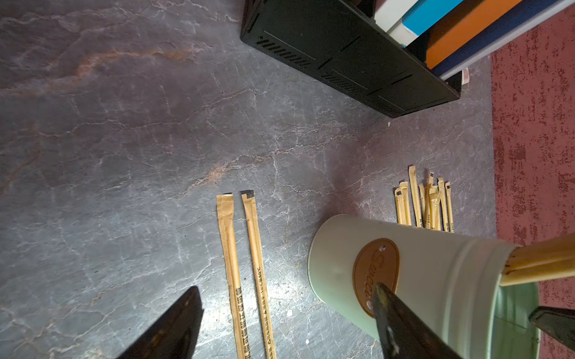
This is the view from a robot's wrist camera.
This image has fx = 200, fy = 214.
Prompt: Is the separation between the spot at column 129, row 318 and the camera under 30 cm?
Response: Yes.

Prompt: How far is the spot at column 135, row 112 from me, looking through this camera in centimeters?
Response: The spot at column 135, row 112 sits about 15.9 cm away.

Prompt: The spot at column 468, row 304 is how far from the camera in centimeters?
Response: The camera is 12.3 cm from the spot at column 468, row 304.

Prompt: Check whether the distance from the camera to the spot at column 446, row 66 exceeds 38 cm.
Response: No.

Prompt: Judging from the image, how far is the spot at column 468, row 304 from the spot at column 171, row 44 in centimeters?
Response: It comes to 27.6 cm.

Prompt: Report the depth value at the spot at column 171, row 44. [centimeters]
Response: I'd say 17.3 cm.

